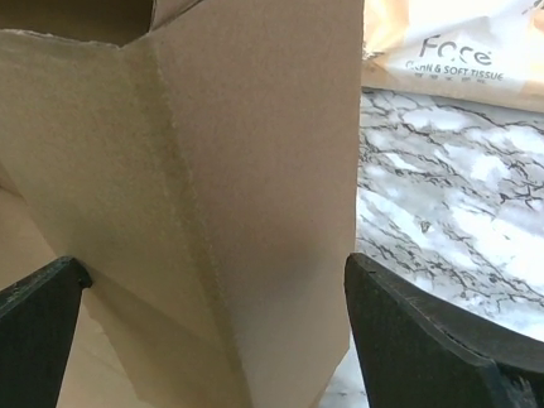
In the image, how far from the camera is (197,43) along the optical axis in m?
0.075

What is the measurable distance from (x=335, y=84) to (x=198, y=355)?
0.087 m

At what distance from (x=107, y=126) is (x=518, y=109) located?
0.853 ft

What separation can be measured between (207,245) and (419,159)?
208 mm

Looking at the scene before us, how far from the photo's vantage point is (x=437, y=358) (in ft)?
0.279

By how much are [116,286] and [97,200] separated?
0.138ft

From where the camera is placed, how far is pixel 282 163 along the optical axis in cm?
11.1

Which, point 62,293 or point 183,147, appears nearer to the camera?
point 183,147

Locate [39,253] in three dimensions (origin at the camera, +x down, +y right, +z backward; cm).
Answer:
(3.1, -14.7, -30.1)

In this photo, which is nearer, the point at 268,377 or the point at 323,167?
the point at 323,167

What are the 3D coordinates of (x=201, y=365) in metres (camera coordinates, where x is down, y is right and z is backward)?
(0.050, -0.022, -0.152)

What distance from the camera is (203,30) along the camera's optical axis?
75 millimetres

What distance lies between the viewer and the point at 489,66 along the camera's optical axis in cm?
24.5

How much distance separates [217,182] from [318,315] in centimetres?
9.0

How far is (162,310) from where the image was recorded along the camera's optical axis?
0.135 meters

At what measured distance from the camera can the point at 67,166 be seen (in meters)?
0.102

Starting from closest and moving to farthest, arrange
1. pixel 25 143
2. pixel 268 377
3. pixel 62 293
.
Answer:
1. pixel 25 143
2. pixel 62 293
3. pixel 268 377

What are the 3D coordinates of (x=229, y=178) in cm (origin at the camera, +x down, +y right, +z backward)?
(-0.5, -0.9, -9.7)

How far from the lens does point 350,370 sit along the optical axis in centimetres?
25.7

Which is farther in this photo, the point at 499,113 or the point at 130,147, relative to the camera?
the point at 499,113

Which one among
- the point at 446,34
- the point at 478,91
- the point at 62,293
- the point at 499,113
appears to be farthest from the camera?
the point at 499,113

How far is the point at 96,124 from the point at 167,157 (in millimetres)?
15

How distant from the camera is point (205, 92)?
81mm
